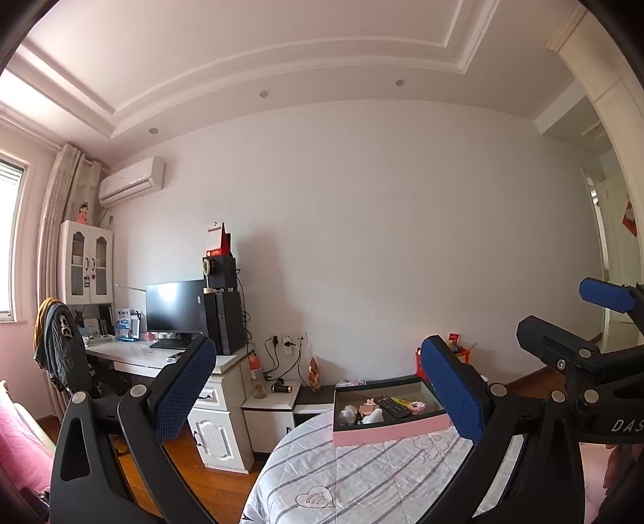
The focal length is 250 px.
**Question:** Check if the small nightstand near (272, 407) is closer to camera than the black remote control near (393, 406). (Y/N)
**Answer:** N.

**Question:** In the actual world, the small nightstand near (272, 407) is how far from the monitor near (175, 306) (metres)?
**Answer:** 0.96

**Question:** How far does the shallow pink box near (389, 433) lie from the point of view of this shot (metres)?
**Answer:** 0.45

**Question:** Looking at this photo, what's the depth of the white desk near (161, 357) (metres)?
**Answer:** 1.22

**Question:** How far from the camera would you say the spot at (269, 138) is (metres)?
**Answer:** 1.79

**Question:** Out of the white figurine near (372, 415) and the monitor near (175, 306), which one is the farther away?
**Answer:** monitor

